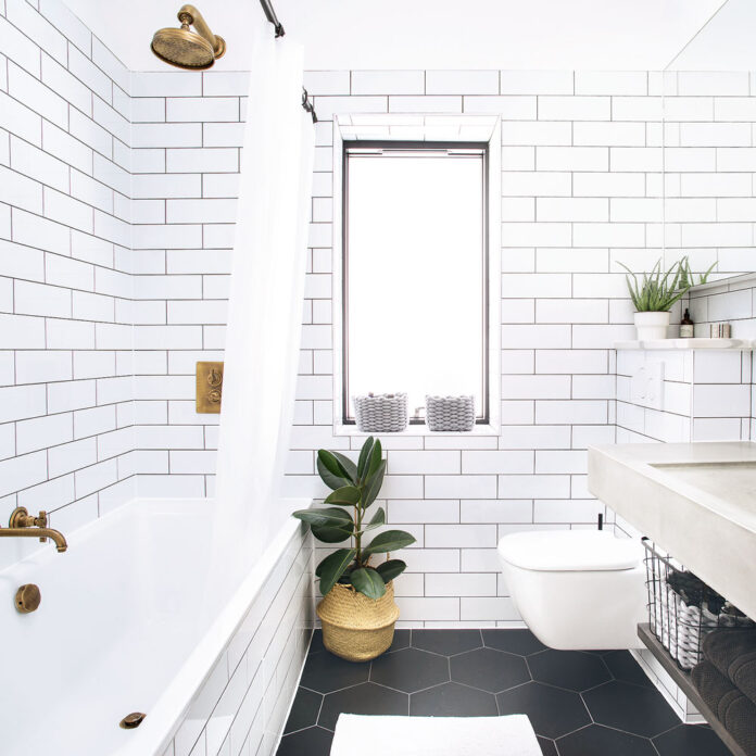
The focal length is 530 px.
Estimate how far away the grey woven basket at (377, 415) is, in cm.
232.4
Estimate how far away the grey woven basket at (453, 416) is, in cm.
234.0
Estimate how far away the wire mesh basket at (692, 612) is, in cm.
132.4
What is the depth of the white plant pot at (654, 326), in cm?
209.0
